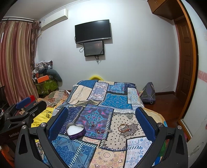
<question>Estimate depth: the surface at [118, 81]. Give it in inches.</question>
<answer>65.3</answer>
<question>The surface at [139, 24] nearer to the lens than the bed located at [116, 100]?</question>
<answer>no</answer>
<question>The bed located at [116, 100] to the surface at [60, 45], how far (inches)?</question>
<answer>68.7</answer>
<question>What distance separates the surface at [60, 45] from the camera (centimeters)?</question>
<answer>153.8</answer>
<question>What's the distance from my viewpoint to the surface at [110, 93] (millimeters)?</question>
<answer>845</answer>
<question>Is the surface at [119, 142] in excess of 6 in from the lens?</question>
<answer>yes</answer>
